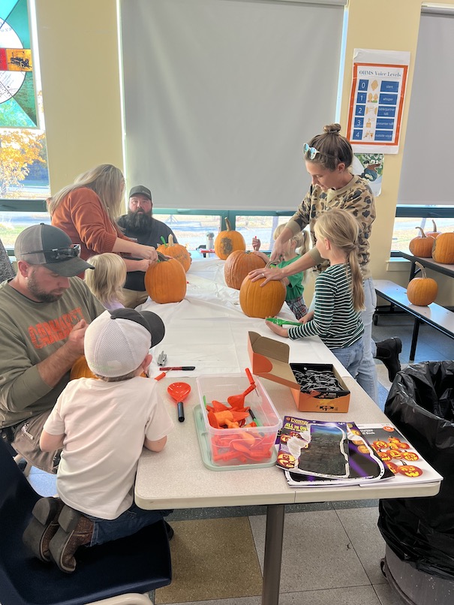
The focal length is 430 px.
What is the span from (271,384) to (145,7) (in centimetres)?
324

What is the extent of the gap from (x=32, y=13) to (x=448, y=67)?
138 inches

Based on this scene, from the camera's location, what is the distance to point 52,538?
1.05 metres

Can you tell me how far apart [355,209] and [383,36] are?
2503 mm

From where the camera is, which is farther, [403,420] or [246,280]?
[246,280]

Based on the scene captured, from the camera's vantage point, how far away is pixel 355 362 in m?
1.92

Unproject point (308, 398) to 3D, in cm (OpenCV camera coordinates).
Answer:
(24, 28, 124)

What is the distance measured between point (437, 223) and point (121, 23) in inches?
139

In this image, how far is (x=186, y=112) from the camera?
3584 mm

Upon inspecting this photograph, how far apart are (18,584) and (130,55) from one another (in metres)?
3.52

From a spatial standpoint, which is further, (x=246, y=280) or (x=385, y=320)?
(x=385, y=320)

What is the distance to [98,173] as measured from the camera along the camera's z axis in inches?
85.3

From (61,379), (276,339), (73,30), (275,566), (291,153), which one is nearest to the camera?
(275,566)

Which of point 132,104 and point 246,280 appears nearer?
point 246,280

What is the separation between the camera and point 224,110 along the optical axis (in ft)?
11.9

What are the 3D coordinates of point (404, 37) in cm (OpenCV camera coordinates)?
(150, -225, 362)

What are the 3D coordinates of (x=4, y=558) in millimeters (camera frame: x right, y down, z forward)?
(-531, 609, 1017)

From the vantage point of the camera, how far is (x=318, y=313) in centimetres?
178

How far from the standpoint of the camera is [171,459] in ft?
3.43

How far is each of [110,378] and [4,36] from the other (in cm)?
342

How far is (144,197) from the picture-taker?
9.59ft

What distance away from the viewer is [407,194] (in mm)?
4078

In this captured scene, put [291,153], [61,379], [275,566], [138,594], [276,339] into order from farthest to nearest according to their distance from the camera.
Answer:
[291,153] > [276,339] > [61,379] > [275,566] > [138,594]
